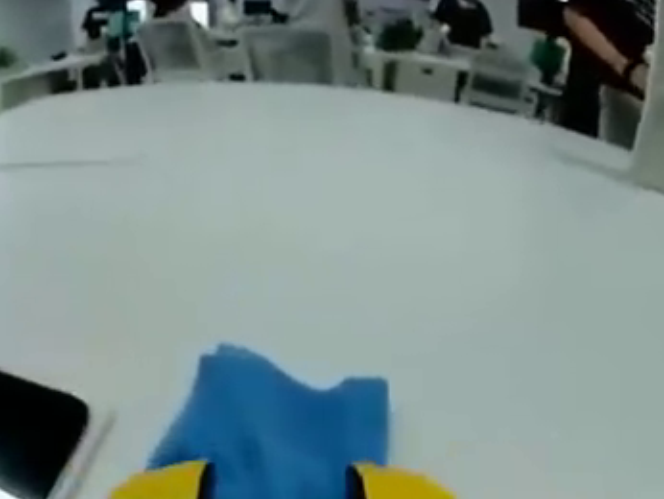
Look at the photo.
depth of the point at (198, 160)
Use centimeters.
42.3 centimeters
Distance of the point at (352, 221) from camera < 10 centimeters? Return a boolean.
false
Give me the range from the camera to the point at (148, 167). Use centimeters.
40.1 centimeters
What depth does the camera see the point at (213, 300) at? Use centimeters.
22.5 centimeters
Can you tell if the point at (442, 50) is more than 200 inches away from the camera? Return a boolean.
false
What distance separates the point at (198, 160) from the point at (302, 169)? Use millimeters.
116 millimeters
